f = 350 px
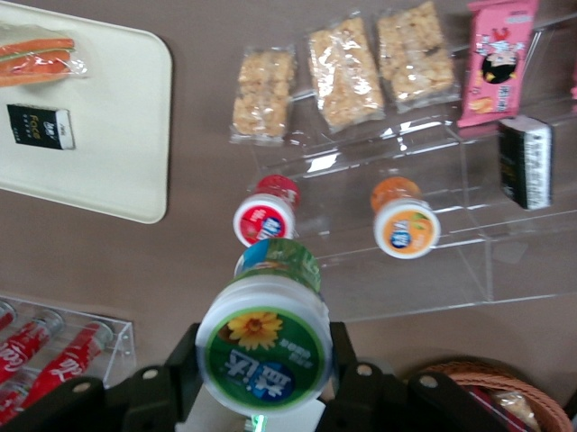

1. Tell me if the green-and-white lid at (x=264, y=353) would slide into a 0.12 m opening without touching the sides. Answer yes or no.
Yes
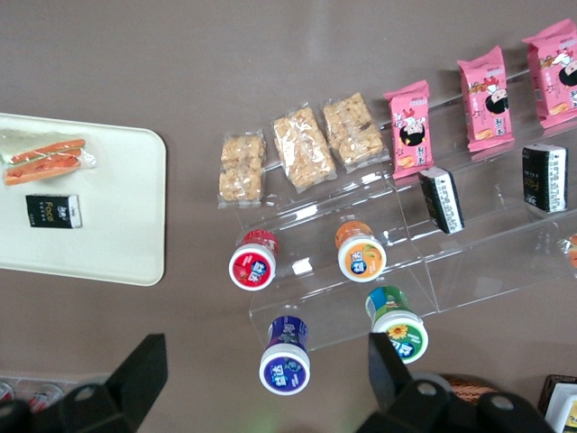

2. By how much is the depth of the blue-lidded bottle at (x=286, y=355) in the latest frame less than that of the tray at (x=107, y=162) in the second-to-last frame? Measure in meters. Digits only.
0.140
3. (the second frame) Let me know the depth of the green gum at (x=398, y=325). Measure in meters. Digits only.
0.354
